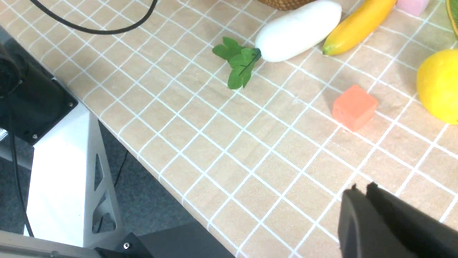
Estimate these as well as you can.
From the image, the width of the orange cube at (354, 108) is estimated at 46 millimetres.
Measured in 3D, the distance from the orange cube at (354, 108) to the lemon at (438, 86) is 87 millimetres.
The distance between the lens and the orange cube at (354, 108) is 379 millimetres.
